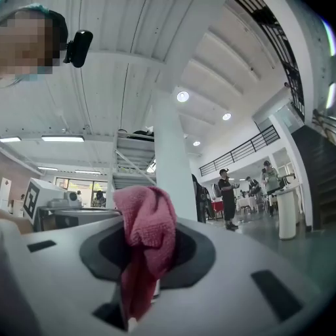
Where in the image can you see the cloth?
(147,226)

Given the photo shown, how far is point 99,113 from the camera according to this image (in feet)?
5.35

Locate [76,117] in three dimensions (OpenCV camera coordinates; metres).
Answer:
(-1.977, -1.125, 1.507)

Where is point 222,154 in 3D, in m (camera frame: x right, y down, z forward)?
(3.993, -0.914, 6.866)

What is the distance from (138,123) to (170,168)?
178.7 centimetres

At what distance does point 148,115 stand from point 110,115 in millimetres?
790

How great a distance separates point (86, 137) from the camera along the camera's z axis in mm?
2031

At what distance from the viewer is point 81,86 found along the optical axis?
3.251 ft

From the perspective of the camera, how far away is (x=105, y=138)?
225.3 centimetres

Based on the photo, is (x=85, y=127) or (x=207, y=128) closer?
(x=85, y=127)

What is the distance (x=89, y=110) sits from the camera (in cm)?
147.3

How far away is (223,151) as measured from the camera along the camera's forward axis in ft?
22.51

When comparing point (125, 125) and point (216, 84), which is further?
point (216, 84)

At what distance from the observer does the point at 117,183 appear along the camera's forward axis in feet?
3.96

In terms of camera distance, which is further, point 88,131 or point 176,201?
point 88,131

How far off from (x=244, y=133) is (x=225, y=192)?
5558mm

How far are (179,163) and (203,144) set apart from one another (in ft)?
27.37

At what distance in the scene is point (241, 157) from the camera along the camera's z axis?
19.398 feet
